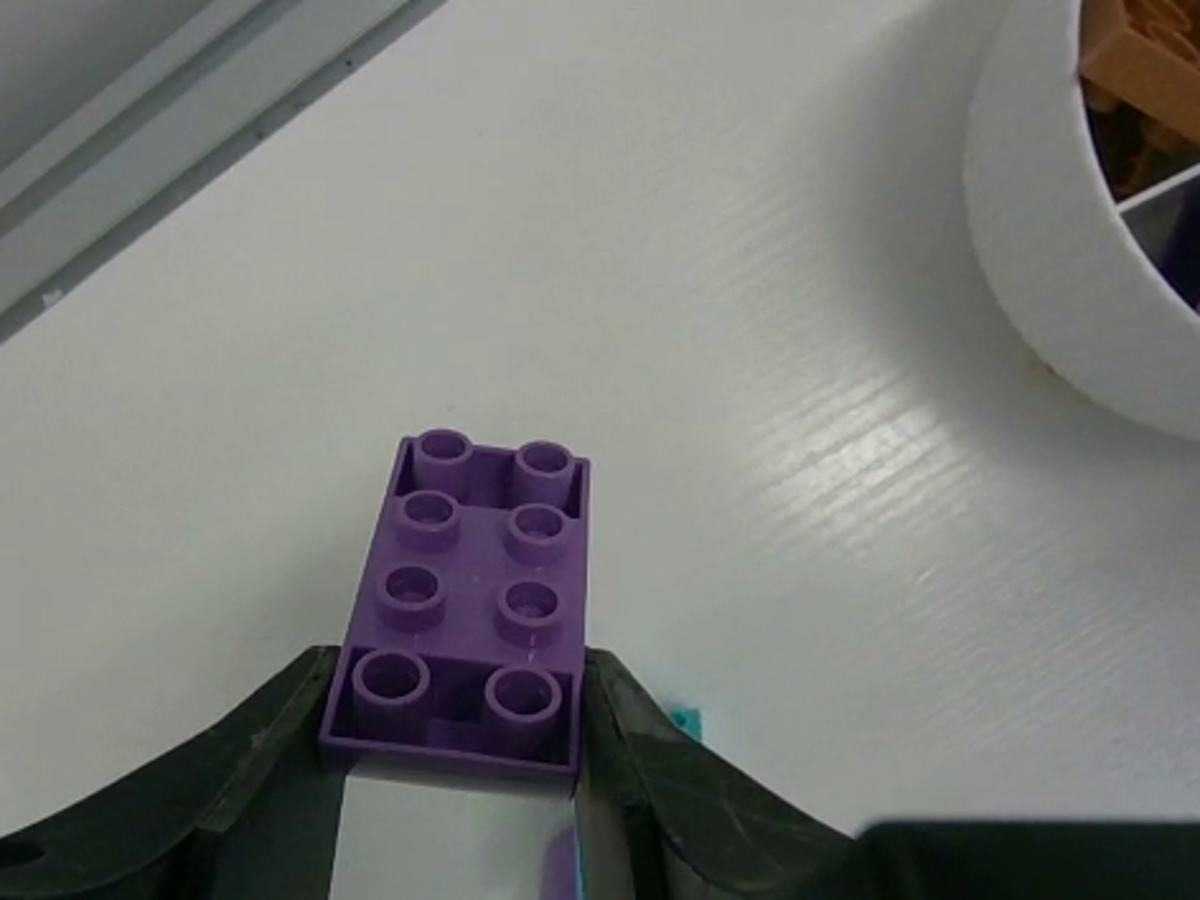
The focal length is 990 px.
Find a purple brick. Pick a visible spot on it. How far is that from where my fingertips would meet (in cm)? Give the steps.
Where the fingertips would meet: at (446, 654), depth ~ 14.9 cm
Purple brick: at (463, 649), depth ~ 12.6 cm
Ahead = object depth - fingertip depth = 12.6 - 14.9 = -2.3 cm
Right of the fingertips ~ 0.3 cm
Down from the fingertips ~ -0.3 cm
Total distance = sqrt(ahead**2 + right**2 + down**2) = sqrt((-2.3)**2 + 0.3**2 + (-0.3)**2) = 2.3 cm
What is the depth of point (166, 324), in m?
0.315
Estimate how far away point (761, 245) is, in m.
0.281
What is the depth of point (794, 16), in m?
0.278
